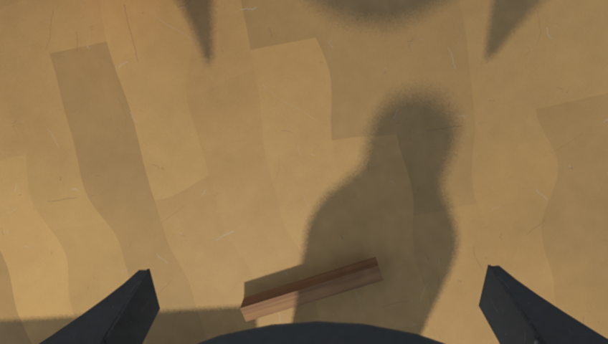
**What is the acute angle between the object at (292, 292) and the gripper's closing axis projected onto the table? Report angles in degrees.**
Roughly 18 deg

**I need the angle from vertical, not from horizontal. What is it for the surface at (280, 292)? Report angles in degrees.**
Roughly 1 deg

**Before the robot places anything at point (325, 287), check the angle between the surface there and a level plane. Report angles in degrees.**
Roughly 0 deg

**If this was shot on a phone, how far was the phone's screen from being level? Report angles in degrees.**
Roughly 13 deg

